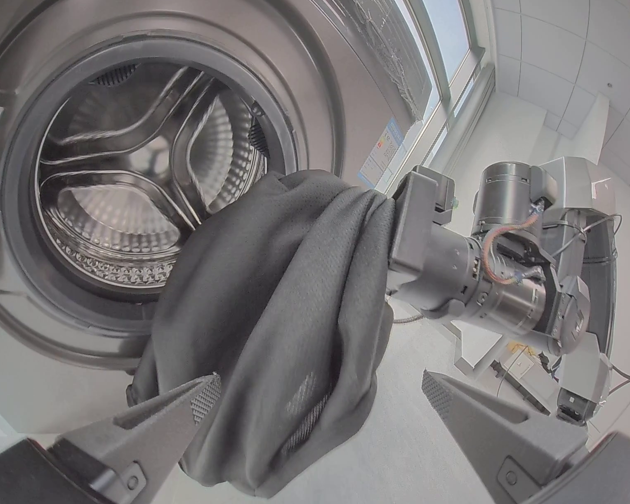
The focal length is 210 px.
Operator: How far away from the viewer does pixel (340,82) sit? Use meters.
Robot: 0.211
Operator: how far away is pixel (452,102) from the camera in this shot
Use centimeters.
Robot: 157.9
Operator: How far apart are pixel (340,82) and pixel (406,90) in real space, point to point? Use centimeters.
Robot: 12.5
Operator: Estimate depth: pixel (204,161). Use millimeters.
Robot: 433
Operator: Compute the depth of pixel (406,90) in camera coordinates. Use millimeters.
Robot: 262
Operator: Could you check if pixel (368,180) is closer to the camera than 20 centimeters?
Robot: no
